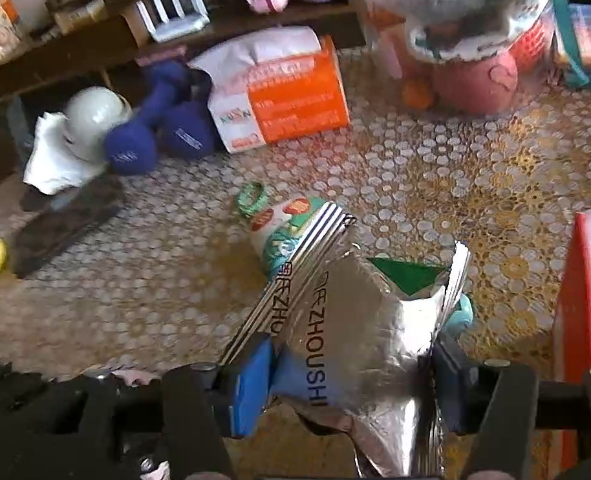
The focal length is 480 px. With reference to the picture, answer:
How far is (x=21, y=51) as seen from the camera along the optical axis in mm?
1848

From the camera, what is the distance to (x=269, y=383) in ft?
0.40

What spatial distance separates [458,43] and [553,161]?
0.14 meters

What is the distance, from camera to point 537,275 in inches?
12.11

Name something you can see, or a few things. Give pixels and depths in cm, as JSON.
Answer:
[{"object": "orange tissue pack", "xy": [284, 93], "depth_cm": 44.6}, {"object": "silver foil packet", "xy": [361, 345], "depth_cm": 12.4}, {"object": "white helmet", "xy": [93, 116], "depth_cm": 53.5}, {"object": "wrapped fruit basket", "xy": [458, 9], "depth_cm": 36.2}]

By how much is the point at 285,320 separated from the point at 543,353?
0.21 m

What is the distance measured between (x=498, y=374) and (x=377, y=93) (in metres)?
0.46

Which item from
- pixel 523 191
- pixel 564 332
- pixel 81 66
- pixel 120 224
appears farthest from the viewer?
pixel 81 66

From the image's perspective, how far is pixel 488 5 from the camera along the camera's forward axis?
359 millimetres

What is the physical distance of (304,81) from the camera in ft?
1.44

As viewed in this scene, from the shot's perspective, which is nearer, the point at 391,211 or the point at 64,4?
the point at 391,211

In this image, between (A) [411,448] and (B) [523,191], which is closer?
(A) [411,448]

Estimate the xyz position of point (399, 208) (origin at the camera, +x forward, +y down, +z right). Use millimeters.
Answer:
(389, -26, 85)

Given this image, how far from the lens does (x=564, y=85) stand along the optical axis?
1.425 ft

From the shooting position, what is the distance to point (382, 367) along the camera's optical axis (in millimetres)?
120

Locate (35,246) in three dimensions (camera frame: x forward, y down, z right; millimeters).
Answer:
(469, 9, -281)

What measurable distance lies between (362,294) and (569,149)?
13.64 inches

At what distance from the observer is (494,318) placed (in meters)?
0.30
